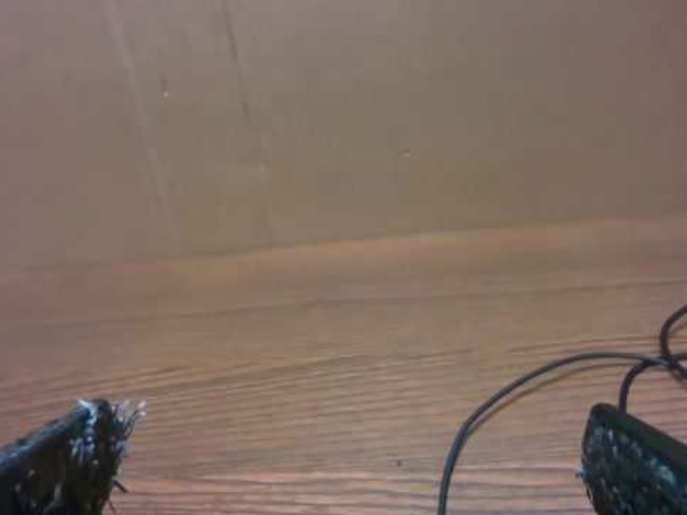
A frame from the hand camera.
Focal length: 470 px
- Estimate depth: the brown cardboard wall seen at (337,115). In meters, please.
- 0.577 m
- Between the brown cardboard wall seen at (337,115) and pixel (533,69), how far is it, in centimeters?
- 23.8 cm
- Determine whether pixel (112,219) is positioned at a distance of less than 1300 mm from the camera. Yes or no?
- yes
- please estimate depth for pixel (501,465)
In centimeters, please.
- 28.9 cm
